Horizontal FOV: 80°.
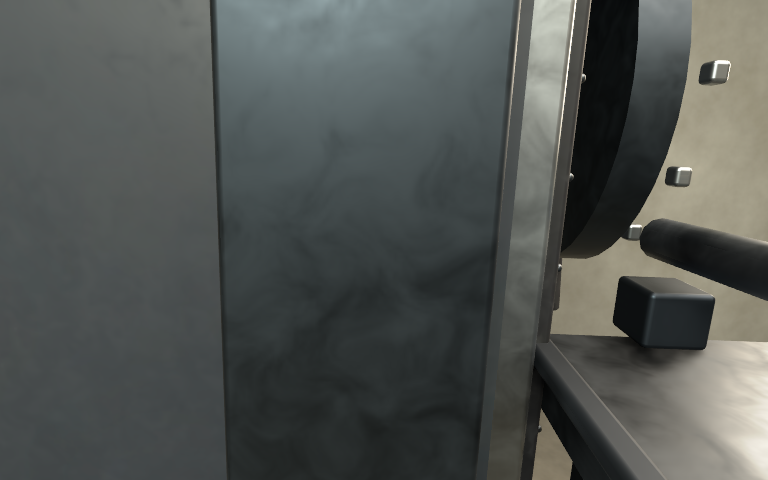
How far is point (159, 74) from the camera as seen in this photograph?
17.51 inches

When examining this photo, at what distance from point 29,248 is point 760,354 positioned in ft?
2.970

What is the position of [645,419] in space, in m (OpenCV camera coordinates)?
(0.261, 0.179, 0.455)

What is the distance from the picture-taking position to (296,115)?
1.088 ft

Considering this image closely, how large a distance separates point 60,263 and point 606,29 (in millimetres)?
876

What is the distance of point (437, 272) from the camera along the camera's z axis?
35.6 centimetres

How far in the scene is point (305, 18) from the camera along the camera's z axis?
0.318 meters

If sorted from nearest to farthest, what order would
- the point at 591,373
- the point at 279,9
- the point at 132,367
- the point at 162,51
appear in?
1. the point at 279,9
2. the point at 162,51
3. the point at 132,367
4. the point at 591,373

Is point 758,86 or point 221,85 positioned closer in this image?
point 221,85

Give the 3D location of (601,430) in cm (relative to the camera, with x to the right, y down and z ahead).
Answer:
(19.1, 16.7, 40.1)

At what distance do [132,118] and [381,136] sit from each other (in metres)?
0.279

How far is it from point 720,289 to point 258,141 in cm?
275.9

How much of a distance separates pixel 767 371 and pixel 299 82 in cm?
65.2

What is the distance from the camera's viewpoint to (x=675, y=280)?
66.6 cm

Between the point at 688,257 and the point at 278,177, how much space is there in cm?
50.7

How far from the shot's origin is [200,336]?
501 millimetres

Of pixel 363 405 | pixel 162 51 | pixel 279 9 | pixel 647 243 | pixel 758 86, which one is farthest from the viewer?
pixel 758 86

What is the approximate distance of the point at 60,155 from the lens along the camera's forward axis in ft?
1.513

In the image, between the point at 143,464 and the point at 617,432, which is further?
the point at 143,464

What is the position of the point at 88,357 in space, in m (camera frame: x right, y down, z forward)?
(-0.328, 0.131, 0.507)

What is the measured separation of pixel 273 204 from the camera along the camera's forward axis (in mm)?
345

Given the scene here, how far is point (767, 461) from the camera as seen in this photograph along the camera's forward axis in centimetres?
39.9
